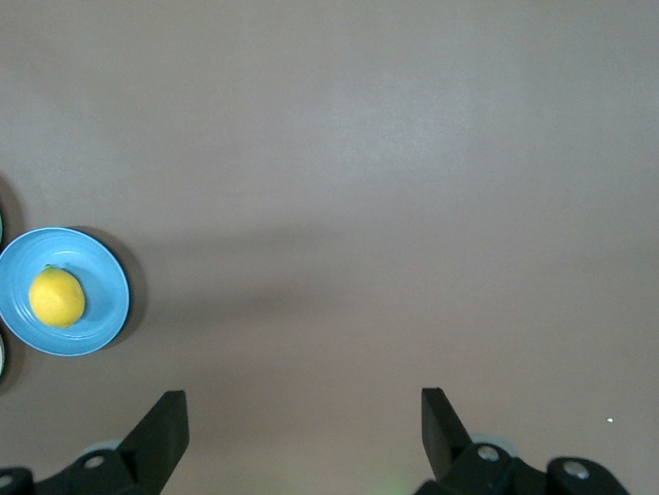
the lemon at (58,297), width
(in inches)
Around 3.1 in

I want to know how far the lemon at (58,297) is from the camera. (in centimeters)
Around 55.1 cm

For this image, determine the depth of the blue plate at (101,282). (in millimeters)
Around 597 mm

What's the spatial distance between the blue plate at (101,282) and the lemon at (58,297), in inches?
Around 2.4 in

